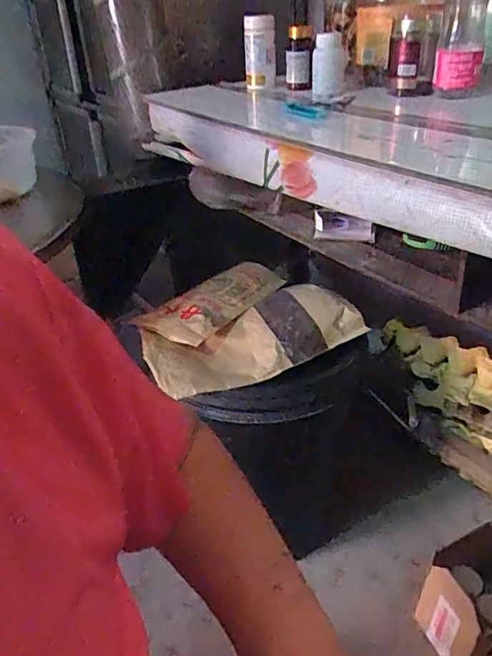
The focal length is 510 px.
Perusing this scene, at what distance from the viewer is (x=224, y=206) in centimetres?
82.4

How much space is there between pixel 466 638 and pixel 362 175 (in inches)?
26.36

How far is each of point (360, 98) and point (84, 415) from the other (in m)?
0.721

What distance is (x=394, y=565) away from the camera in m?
0.894

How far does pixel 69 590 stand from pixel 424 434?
82.9 centimetres

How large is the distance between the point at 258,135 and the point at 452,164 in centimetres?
22.8

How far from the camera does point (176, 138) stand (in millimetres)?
792

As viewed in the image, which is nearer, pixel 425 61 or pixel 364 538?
pixel 425 61

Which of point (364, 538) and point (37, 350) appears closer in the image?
point (37, 350)

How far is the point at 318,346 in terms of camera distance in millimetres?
745

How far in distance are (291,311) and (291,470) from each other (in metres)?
0.273

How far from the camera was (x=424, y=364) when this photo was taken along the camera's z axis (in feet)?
2.826

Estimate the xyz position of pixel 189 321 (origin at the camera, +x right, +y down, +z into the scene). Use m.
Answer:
(-0.089, -0.011, 0.810)

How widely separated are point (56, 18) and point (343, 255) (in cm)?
99.7

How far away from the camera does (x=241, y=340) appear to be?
790 mm

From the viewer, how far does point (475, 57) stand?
664mm

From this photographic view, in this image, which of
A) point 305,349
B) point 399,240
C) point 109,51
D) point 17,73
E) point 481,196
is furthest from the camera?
point 17,73

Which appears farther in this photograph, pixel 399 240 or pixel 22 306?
pixel 399 240

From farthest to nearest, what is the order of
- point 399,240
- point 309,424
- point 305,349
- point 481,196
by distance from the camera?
1. point 309,424
2. point 305,349
3. point 399,240
4. point 481,196

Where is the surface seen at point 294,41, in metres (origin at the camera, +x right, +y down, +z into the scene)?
(0.074, -0.439, 0.780)

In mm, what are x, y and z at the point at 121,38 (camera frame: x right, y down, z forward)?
(-206, -479, 842)

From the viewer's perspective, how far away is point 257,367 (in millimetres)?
734

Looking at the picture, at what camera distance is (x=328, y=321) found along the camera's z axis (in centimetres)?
77.3
